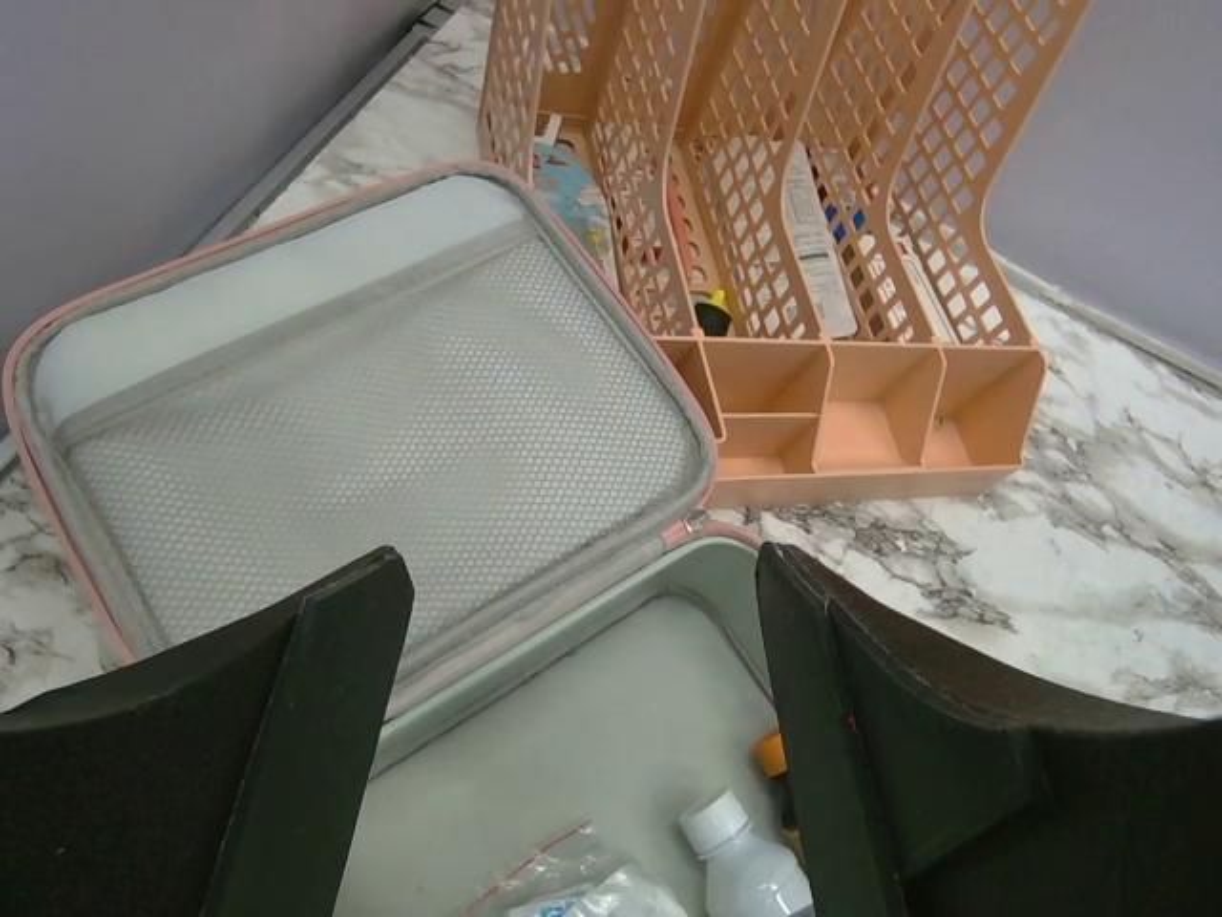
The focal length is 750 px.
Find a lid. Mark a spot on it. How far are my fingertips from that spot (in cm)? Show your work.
Where the fingertips would meet: at (581, 562), depth: about 14.9 cm
Lid: at (409, 371), depth: about 33.5 cm
Ahead = object depth - fingertip depth = 33.5 - 14.9 = 18.6 cm
Right of the fingertips: about -8.6 cm
Down from the fingertips: about -6.2 cm
Total distance = sqrt(ahead^2 + right^2 + down^2) = sqrt(18.6^2 + (-8.6)^2 + (-6.2)^2) = 21.4 cm
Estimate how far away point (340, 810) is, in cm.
11.0
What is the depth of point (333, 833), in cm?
10.8
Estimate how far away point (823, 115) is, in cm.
55.5
